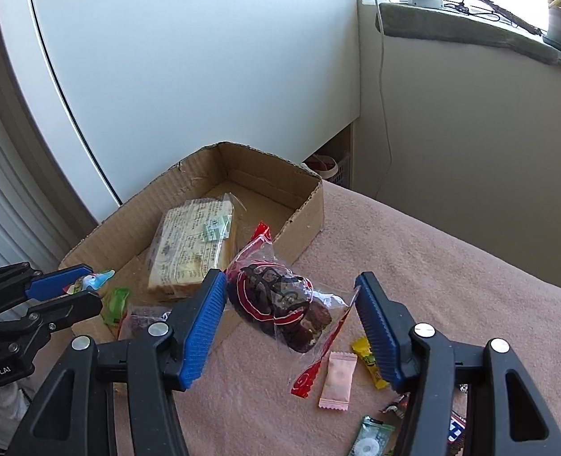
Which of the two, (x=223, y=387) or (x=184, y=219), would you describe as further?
(x=184, y=219)

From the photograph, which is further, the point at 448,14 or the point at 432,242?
the point at 448,14

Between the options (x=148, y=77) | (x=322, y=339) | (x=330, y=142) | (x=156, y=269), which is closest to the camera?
(x=322, y=339)

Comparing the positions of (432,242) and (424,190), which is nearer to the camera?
(432,242)

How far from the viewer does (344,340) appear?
0.685 ft

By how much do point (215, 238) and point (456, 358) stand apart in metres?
0.219

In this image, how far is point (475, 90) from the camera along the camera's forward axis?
1.358 ft

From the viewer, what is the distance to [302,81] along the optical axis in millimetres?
469

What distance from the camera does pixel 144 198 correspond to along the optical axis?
0.287 metres

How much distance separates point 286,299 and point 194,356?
4.1cm

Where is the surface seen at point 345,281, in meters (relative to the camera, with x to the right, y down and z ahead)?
(0.059, 0.049, 0.244)

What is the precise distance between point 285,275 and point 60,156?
27.9cm

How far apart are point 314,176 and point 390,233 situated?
0.099 meters

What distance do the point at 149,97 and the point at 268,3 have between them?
0.241 meters

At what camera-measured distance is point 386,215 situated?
0.932 feet

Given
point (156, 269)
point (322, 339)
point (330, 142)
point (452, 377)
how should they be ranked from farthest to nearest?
point (330, 142) → point (156, 269) → point (322, 339) → point (452, 377)

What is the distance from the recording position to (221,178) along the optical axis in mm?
358

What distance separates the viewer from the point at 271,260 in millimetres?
121

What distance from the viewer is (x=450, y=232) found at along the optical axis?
674 mm

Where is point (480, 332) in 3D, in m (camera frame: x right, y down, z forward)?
(0.174, 0.096, 0.182)

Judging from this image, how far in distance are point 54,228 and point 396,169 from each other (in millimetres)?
797

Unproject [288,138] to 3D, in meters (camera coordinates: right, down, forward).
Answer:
(0.016, -0.176, 0.522)

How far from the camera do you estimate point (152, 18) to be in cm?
22.4
